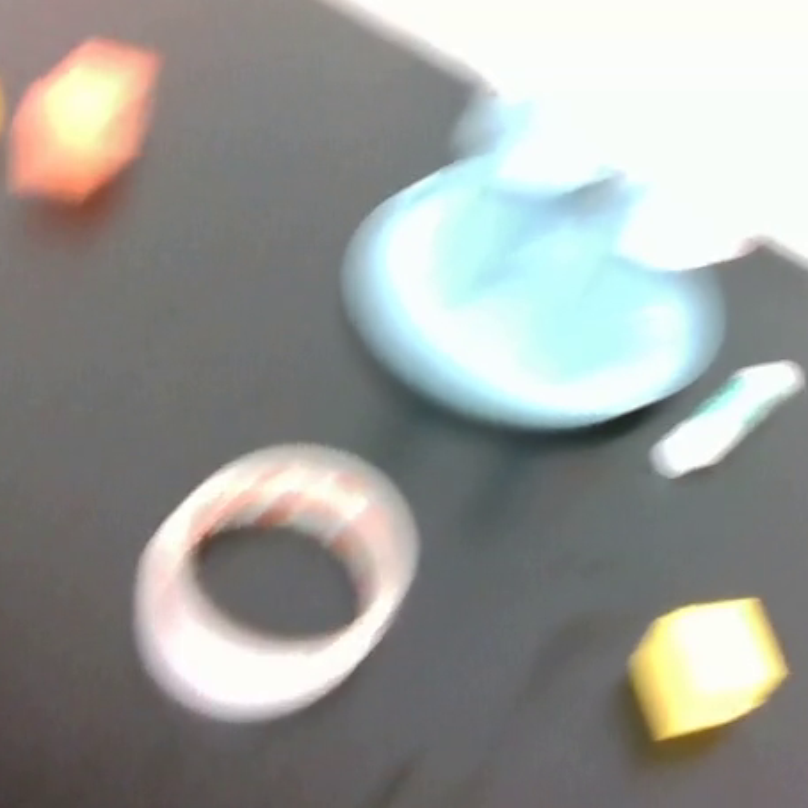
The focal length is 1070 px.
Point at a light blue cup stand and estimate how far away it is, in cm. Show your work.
Pixel: (492, 290)
Opposite edges: (415, 185), (650, 403)
Span in the image = √((650 − 415)² + (403 − 185)²) = 321 px
Actual span ≈ 16.9 cm
Distance = focal length × actual span / span in the image = 1070 × 16.9 / 321 = 56.3 cm
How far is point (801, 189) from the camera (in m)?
0.62
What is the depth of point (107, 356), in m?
0.46
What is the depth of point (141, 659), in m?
0.38
